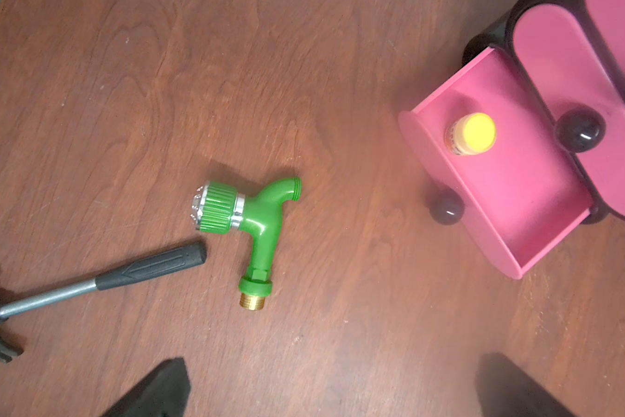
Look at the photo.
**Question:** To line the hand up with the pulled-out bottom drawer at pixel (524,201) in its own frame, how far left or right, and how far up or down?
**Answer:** 19.1cm right, 6.7cm down

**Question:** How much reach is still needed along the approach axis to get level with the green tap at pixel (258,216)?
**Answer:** 15.1cm

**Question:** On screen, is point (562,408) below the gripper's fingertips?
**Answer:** yes

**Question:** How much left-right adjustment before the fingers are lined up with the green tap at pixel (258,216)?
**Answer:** 6.3cm left

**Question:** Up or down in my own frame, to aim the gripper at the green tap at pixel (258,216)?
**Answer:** down

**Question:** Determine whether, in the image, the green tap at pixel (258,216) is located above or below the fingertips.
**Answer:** above

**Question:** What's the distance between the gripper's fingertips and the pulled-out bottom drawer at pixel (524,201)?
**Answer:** 29.5cm

